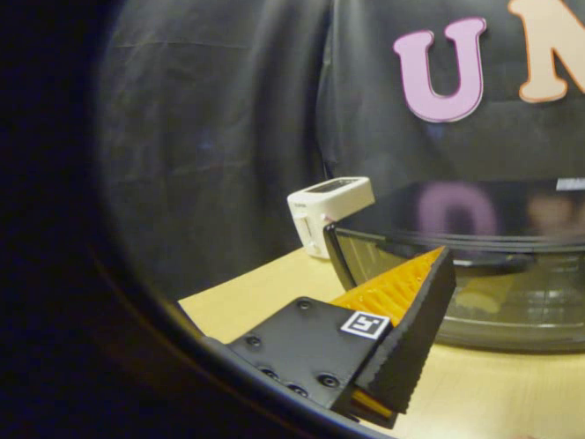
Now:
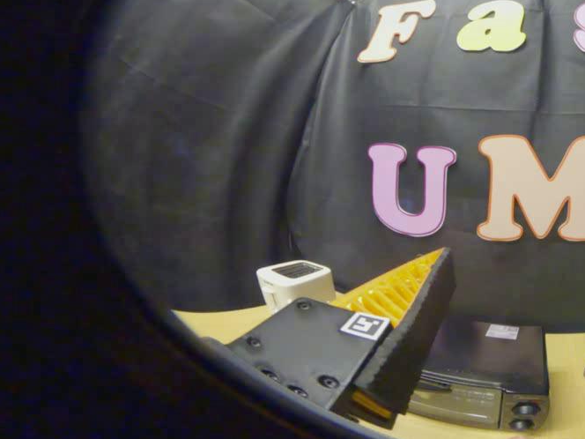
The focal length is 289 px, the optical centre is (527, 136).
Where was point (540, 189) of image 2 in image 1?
[578, 40]
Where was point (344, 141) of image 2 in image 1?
[367, 48]
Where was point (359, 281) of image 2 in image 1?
[401, 188]
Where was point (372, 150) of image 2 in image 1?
[397, 44]
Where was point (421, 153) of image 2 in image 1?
[449, 30]
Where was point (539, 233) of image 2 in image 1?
out of view
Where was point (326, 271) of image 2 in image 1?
[364, 181]
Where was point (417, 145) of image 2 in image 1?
[444, 24]
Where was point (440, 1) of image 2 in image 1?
out of view
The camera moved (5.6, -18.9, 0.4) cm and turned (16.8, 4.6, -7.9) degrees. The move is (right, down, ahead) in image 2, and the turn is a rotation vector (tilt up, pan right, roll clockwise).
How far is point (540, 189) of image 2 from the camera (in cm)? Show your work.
Same point in image 1: (578, 40)
Lens distortion: too large to triangulate
Depth by eye: about 69.7 cm
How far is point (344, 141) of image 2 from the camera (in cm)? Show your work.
Same point in image 1: (367, 48)
Lens distortion: too large to triangulate
Depth by eye: about 81.4 cm
